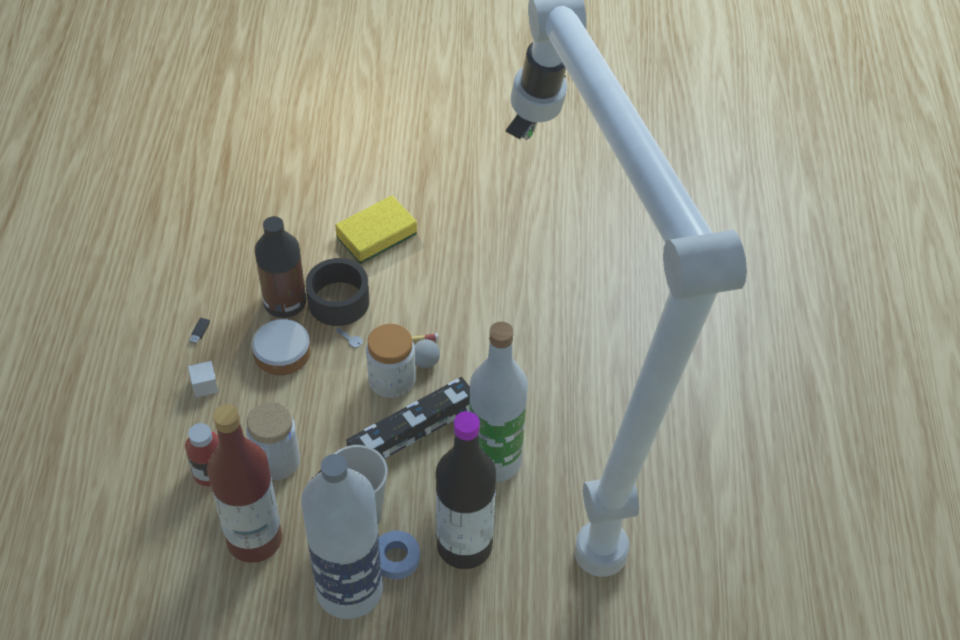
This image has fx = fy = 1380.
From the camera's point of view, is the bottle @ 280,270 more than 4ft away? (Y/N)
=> Y
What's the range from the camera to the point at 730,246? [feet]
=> The distance between the camera and the point at 730,246 comes out to 4.0ft.
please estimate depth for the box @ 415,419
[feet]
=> The box @ 415,419 appears at a camera distance of 6.4ft.
